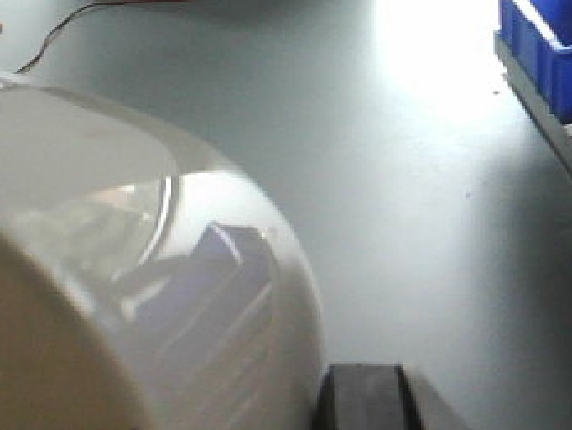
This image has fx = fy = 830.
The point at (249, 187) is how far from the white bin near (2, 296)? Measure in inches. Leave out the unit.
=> 2.3
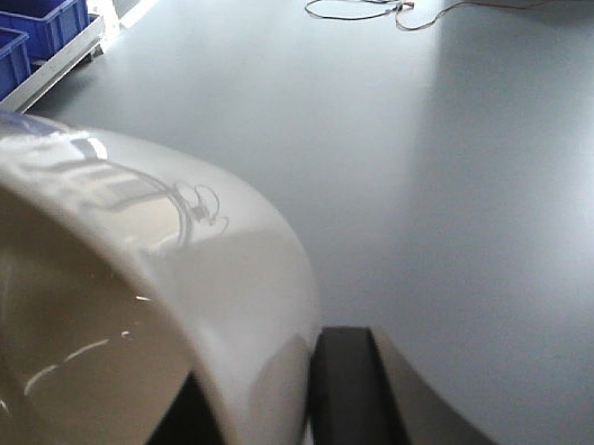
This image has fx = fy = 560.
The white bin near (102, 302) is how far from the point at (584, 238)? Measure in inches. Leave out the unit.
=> 61.0
